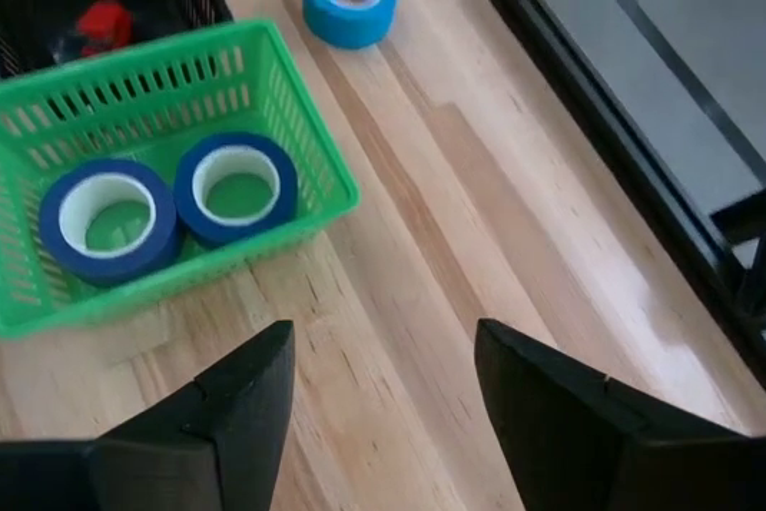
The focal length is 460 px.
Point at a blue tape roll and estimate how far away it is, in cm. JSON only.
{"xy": [108, 181], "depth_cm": 22.6}
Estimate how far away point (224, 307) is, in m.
0.237
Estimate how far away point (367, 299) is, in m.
0.248
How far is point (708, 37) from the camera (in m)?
1.558
